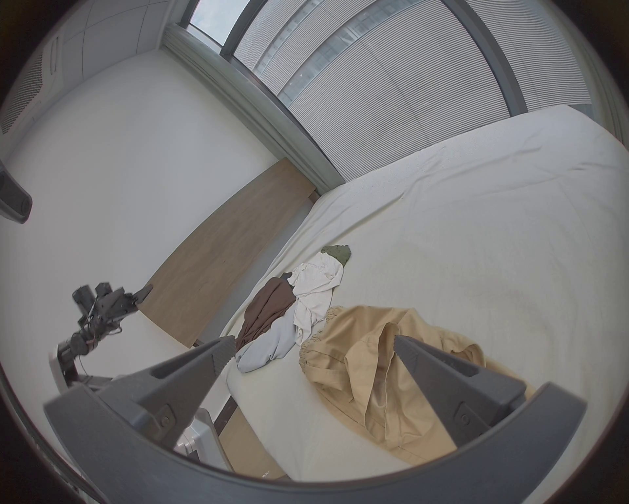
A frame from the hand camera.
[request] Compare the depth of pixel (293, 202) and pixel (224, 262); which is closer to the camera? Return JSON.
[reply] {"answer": "pixel (224, 262)"}
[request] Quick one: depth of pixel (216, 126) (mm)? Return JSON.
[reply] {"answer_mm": 1036}
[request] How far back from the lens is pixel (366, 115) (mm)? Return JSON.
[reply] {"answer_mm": 943}
